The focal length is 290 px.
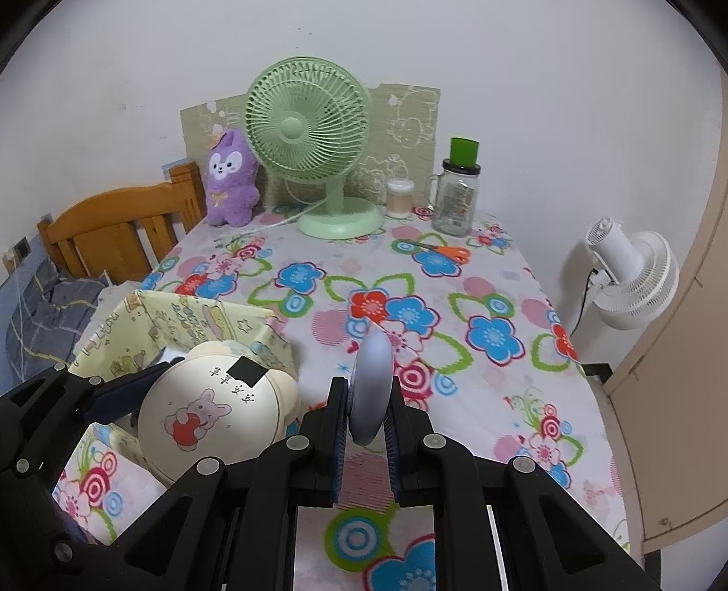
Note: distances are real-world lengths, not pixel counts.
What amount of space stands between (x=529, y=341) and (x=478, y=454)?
0.579ft

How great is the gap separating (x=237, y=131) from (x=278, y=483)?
2.217 feet

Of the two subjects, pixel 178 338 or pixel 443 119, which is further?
pixel 443 119

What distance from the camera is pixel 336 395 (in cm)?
10.1

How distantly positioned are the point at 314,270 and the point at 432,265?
0.185 meters

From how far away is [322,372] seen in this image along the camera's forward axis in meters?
0.297

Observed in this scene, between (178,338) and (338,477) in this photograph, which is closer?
(338,477)

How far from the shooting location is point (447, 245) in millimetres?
507

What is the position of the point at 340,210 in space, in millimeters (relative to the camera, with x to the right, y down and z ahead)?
(-45, -167, 552)

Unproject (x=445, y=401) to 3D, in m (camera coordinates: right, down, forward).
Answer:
(0.082, 0.105, 0.268)

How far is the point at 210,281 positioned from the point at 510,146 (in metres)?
0.665

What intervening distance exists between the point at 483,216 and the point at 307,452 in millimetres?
662

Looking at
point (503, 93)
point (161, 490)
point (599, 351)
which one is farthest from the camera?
point (599, 351)

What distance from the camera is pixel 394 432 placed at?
0.081 meters

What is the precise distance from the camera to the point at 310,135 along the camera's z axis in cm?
36.2

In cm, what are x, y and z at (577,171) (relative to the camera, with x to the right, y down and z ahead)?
(52.8, -31.9, 53.0)

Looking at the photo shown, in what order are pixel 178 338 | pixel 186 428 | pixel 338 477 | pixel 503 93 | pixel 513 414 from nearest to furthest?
pixel 338 477 < pixel 186 428 < pixel 513 414 < pixel 178 338 < pixel 503 93

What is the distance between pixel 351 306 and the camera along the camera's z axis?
14.72 inches

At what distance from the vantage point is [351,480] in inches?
8.22

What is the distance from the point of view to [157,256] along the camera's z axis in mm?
722

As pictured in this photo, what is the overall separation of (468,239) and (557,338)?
0.268m

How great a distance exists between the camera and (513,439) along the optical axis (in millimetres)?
229

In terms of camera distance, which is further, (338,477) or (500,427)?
(500,427)
